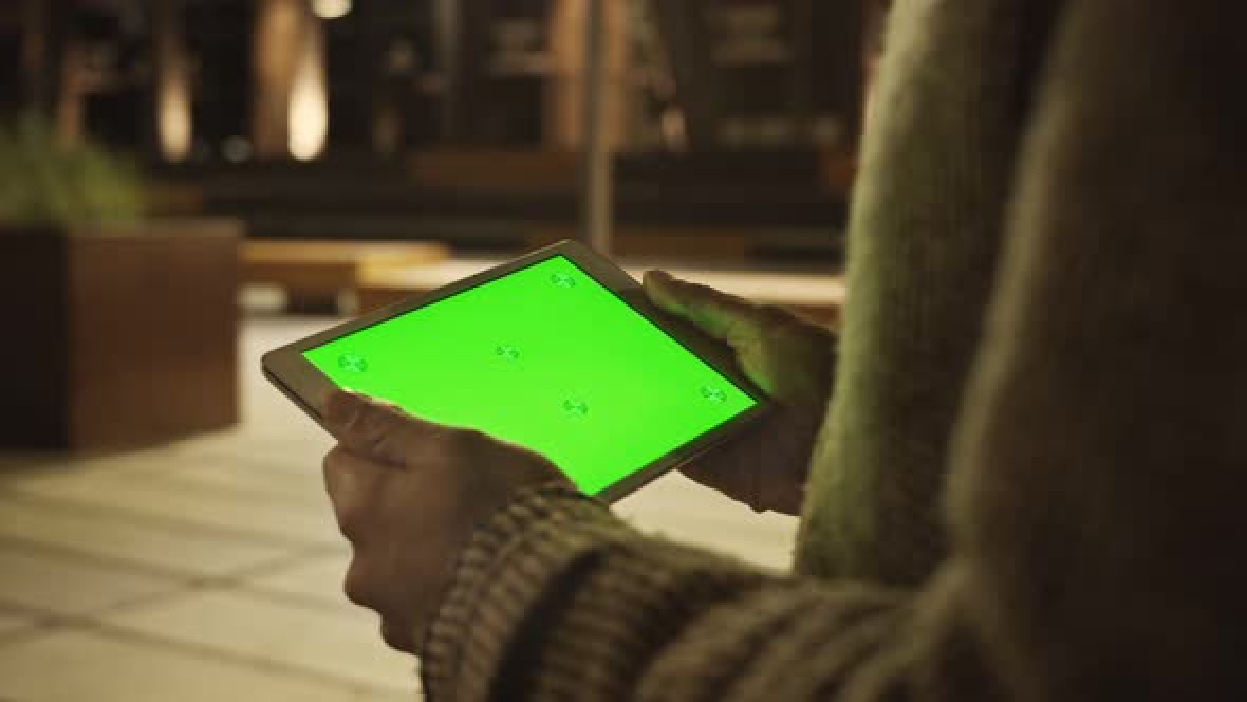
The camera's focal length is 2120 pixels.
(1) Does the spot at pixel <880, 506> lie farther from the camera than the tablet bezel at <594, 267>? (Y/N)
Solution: N.
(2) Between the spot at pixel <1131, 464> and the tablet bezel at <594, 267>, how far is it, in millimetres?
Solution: That's roughly 379 mm.
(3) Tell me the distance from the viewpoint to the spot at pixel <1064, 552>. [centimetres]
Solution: 85.2 cm.
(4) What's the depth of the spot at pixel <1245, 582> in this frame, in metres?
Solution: Roughly 0.840 m from the viewpoint.
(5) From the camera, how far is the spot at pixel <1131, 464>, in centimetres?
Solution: Somewhere near 84.7 cm.
